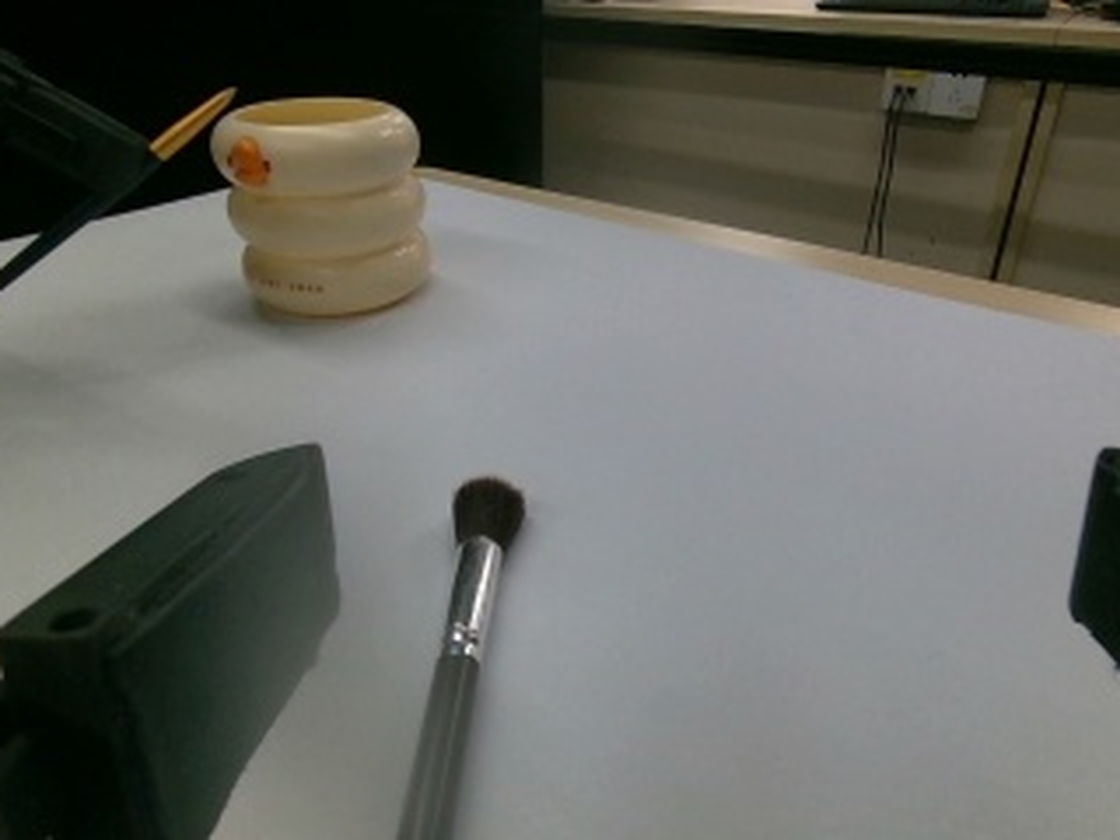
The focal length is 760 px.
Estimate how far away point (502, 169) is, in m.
1.46
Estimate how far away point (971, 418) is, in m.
0.33
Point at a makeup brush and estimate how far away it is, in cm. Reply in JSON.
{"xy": [488, 498], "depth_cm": 25.4}
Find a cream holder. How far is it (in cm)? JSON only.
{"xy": [316, 155], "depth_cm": 36.1}
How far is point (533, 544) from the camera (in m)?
0.26
